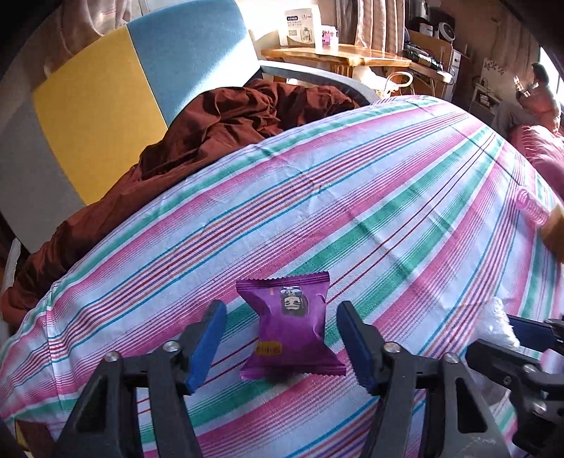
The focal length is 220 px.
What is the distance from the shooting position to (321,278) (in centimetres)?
13.3

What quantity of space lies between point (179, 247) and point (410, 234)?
0.196 metres

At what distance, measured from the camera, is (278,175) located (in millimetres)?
206

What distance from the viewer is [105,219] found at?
0.635 ft

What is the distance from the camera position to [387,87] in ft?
2.122

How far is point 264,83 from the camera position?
0.399 metres

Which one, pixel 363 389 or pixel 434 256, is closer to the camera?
pixel 363 389

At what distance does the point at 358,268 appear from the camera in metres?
0.149

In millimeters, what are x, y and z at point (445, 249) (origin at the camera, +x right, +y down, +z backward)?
(143, 3, -148)

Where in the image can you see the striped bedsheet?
(353, 211)

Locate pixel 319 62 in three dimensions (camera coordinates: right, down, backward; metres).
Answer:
(0.140, -0.670, -0.564)

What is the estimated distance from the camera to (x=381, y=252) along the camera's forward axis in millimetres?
154

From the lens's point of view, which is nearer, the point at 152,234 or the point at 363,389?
the point at 363,389

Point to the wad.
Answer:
[497, 322]

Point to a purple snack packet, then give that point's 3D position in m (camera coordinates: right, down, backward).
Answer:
(293, 328), at (0.006, 0.041, -0.103)

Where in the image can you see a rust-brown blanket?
(212, 134)

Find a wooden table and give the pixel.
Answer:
(335, 56)

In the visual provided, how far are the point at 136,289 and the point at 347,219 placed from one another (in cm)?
18.9

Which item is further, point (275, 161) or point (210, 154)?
point (210, 154)

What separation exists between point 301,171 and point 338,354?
0.549 feet

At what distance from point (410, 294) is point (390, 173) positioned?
130 millimetres

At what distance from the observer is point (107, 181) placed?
52.4cm

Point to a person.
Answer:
(539, 99)
